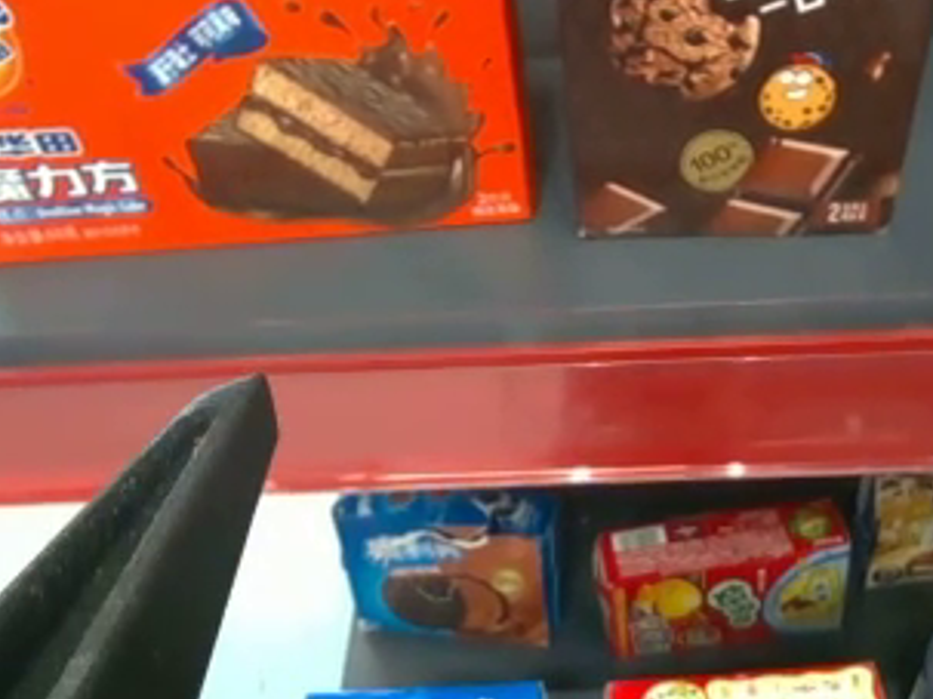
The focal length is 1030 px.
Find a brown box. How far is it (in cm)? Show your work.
Location: (746, 16)
Endpoints: (568, 73), (919, 73)
Size in the image = 919 - 568 = 351 px
Real size ≈ 8.3 cm
Depth = focal length · real size / size in the image = 1030 · 8.3 / 351 = 24.4 cm
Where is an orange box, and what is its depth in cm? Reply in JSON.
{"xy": [204, 78], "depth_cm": 25.7}
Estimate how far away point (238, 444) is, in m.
0.116
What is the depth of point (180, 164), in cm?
27.4
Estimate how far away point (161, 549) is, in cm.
9.6
